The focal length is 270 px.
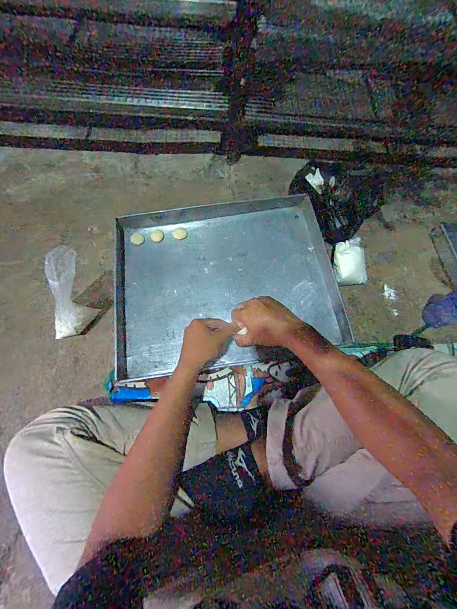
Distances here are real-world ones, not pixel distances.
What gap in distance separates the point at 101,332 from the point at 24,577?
0.451m

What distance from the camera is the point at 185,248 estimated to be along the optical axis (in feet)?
2.307

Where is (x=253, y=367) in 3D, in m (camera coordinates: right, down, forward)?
(0.057, 0.143, 0.598)

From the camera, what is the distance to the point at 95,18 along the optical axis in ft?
2.125

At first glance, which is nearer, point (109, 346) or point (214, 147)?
point (109, 346)

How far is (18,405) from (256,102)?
0.947 m

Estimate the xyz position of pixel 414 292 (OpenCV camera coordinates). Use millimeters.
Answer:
(498, -31, 711)

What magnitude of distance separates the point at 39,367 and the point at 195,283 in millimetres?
399

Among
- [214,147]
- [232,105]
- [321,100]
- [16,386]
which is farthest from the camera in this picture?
[214,147]

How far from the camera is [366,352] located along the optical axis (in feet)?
2.038

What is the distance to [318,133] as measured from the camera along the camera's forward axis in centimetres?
69.3

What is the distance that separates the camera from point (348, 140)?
25.62 inches

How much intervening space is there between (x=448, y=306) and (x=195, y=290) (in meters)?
0.641

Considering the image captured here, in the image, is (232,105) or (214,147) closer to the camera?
(232,105)

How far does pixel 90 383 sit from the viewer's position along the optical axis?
0.584 m

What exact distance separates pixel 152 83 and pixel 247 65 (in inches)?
10.78

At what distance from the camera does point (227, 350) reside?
60.0 centimetres

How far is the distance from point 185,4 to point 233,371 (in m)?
0.867

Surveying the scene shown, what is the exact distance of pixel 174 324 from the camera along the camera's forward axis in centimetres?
63.2

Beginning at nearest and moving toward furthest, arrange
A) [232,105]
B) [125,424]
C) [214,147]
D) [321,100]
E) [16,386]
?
[125,424] < [16,386] < [321,100] < [232,105] < [214,147]

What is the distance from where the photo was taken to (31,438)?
39.9cm

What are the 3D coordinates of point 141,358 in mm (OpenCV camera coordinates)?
(-195, 122, 593)

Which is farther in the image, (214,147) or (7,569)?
(214,147)
